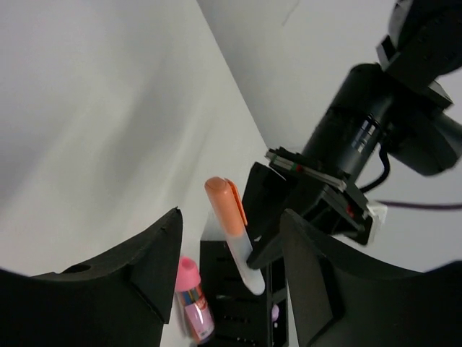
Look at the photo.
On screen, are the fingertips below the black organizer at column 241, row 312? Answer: Nope
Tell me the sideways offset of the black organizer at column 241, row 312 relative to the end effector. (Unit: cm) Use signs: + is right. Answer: +1.2
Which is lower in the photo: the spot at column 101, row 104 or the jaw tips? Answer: The jaw tips
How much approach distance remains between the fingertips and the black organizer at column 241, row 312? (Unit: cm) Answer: 5.4
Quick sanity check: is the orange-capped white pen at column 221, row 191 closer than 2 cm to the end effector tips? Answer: Nope
